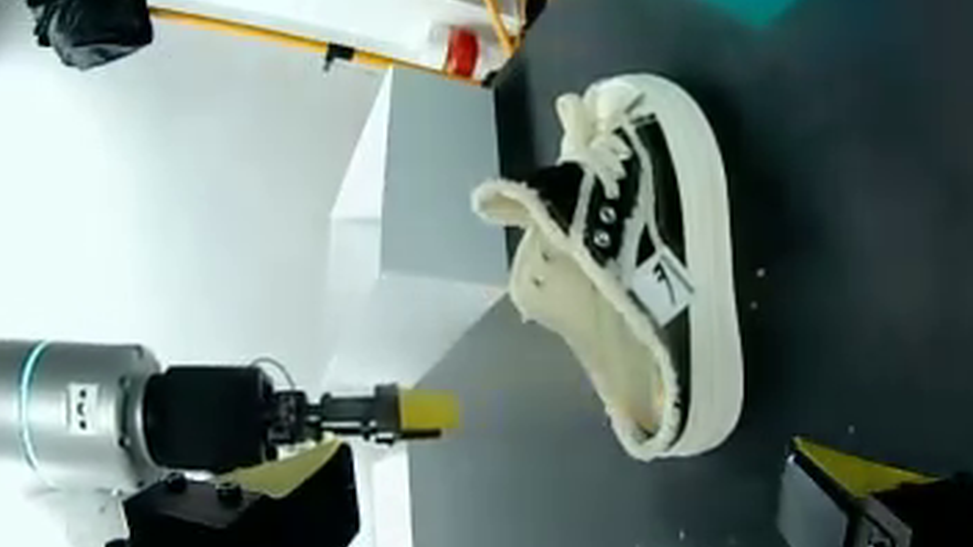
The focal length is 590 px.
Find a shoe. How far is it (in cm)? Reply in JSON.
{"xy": [620, 263], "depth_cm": 32.2}
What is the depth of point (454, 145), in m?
0.66
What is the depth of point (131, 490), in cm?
25.4
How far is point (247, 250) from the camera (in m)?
1.61
